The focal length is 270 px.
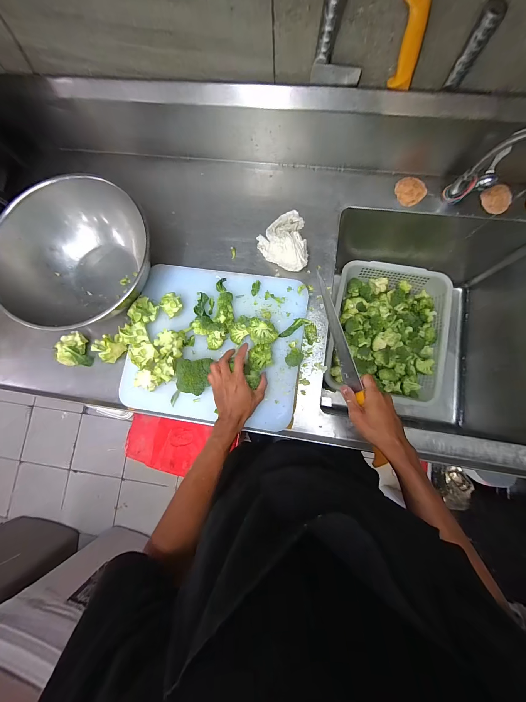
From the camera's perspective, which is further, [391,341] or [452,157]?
[391,341]

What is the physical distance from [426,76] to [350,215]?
13.70 inches

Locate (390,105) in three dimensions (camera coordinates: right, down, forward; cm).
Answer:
(25.7, -49.4, 53.5)

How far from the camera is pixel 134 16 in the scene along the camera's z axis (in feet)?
1.55

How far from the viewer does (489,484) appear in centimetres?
96.4

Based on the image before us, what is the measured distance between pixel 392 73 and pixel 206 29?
1.136 feet

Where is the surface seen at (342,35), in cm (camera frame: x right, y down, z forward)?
(13.6, -54.0, 45.5)

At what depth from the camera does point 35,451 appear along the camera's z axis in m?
1.56

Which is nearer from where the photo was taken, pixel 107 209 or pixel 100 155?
pixel 107 209

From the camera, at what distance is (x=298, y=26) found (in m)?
0.45

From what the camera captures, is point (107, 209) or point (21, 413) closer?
point (107, 209)

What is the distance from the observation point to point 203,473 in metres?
0.44

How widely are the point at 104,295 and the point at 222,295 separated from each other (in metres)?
0.32

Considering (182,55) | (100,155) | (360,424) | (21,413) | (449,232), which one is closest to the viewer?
(360,424)

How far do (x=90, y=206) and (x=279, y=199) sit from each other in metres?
0.44

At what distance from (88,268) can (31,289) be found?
13.6cm

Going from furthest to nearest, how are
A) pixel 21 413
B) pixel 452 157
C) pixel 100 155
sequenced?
pixel 21 413 > pixel 100 155 > pixel 452 157

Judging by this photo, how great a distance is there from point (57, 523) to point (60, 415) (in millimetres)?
584

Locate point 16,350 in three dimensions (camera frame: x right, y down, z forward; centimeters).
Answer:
(-65.5, -0.1, 70.5)

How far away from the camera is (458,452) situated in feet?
1.84

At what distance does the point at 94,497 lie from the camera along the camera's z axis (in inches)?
56.18

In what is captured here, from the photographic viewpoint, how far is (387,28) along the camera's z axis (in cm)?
43.8

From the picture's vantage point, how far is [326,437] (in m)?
0.58
